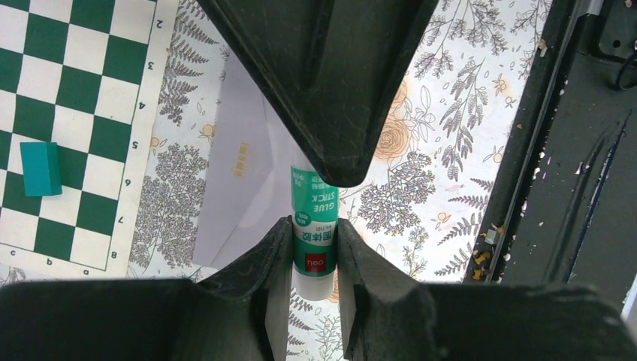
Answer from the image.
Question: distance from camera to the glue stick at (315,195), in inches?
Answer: Maybe 4.8 in.

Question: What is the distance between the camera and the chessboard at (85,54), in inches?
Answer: I'd say 11.5 in.

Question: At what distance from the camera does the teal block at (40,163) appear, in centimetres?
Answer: It's 29.2 cm away.

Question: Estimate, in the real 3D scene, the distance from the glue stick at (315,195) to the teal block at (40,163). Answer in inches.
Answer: Straight line: 12.1 in.

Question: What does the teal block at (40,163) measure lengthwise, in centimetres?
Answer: My estimate is 4.9 cm.

